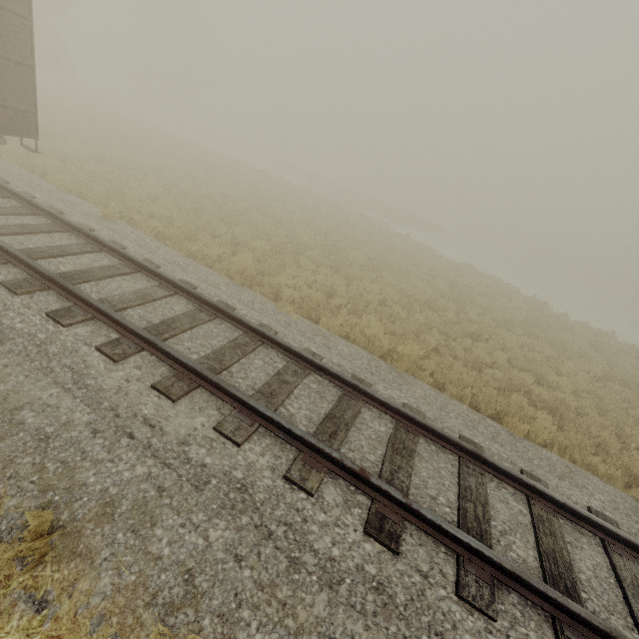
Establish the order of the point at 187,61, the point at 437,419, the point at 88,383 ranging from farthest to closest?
the point at 187,61 > the point at 437,419 > the point at 88,383

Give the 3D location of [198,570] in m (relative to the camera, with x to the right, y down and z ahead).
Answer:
(-1.03, 2.12, 2.70)

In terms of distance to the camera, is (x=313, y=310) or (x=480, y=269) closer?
(x=313, y=310)

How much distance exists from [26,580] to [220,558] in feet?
4.71

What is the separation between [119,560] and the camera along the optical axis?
2596 millimetres

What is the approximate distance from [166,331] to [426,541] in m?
4.41

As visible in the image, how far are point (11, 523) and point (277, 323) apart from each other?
456 cm

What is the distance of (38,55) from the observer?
1232 inches

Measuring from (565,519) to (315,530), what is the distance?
373 cm

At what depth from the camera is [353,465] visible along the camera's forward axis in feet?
12.1

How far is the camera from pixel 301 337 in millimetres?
6324

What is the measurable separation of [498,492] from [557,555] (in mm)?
827

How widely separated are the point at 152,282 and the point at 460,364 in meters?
7.33

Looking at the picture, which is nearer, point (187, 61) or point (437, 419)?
point (437, 419)

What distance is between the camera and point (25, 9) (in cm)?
675

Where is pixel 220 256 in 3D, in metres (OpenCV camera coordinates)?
(-3.09, -1.97, 9.92)

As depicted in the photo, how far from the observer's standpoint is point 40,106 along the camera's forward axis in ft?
66.3

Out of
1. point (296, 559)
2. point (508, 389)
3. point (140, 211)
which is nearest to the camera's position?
point (296, 559)

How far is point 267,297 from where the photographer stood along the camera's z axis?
8.35m

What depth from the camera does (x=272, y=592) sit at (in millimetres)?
2736

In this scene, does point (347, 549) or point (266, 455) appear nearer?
point (347, 549)
